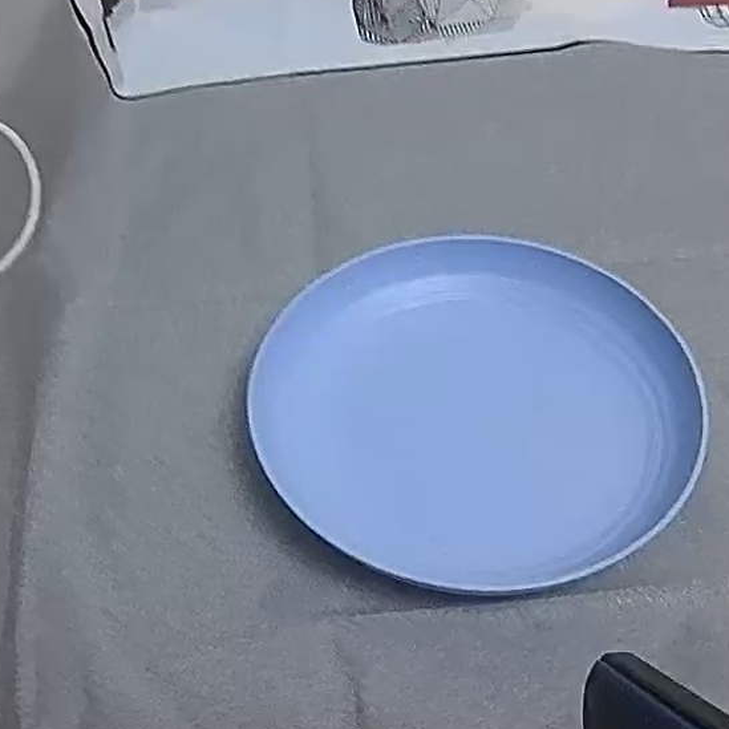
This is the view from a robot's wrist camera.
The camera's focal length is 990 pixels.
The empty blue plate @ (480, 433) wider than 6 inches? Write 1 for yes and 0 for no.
1
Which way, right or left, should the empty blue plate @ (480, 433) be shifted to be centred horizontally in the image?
left
